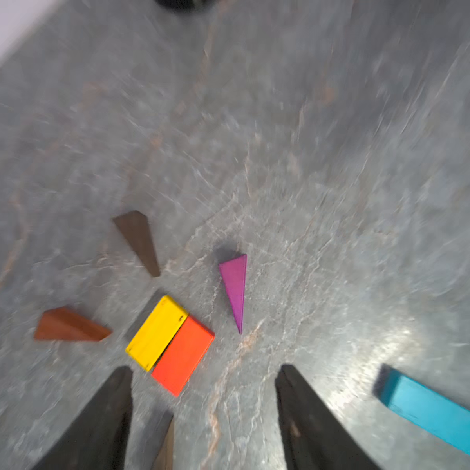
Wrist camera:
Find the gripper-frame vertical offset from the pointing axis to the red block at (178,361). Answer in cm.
down by 11.7 cm

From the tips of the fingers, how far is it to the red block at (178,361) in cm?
15.6 cm

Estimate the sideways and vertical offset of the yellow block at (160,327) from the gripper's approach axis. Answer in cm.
left by 3.5 cm, then down by 9.6 cm

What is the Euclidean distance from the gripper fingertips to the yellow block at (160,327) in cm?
15.6 cm

